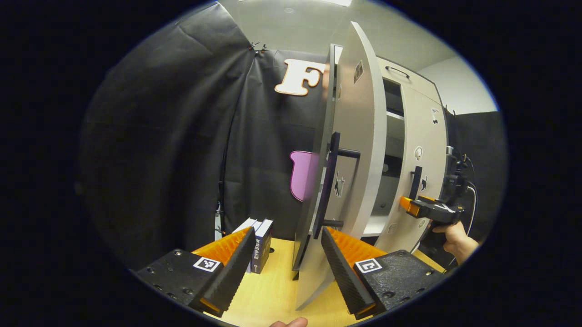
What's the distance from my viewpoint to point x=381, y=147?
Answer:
about 11.4 centimetres
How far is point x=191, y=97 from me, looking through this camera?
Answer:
about 36.0 centimetres
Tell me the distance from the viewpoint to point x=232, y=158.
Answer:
about 64.1 centimetres
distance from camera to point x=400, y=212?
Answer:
about 32.8 centimetres
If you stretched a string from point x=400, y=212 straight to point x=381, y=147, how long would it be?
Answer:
about 37.8 centimetres
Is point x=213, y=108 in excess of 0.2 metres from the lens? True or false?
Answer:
true
